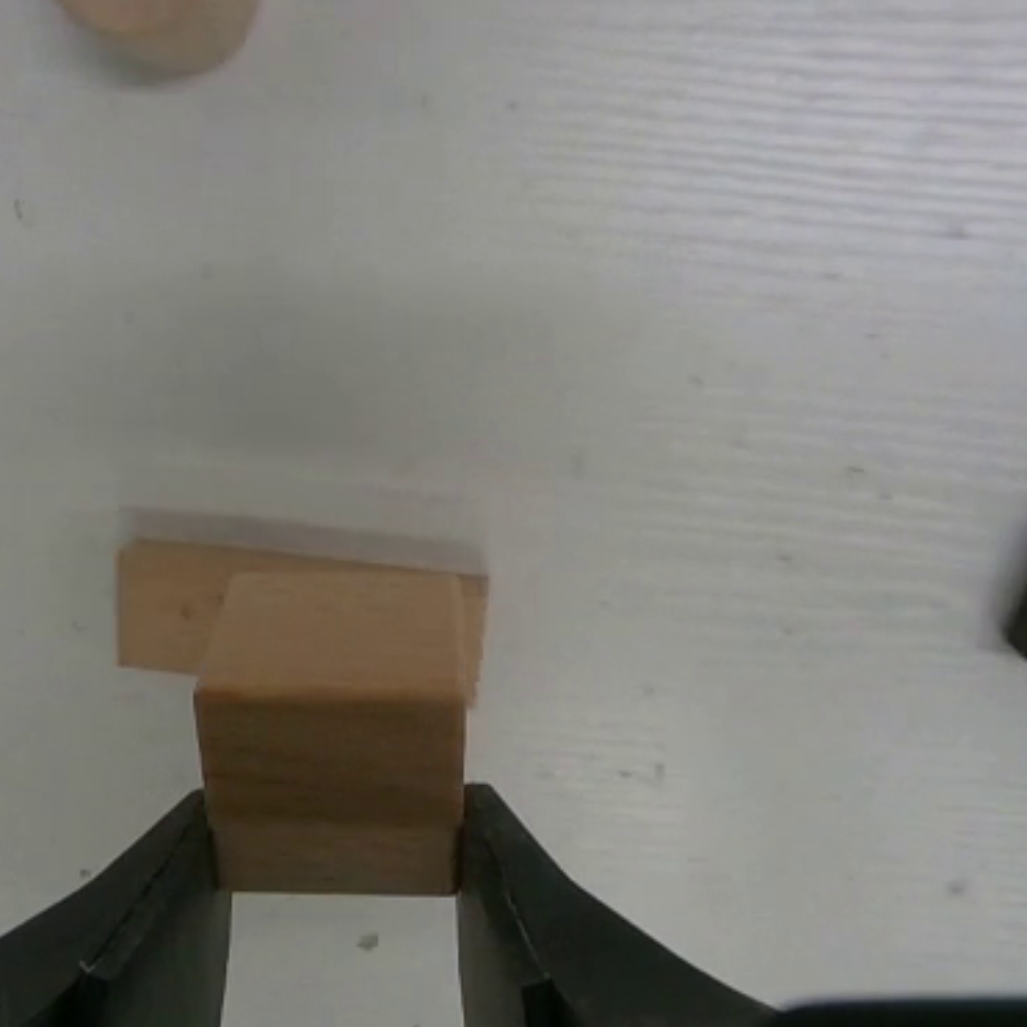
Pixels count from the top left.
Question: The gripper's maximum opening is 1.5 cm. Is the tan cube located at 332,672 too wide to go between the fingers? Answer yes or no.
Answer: yes

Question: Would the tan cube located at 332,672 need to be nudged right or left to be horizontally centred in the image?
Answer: right

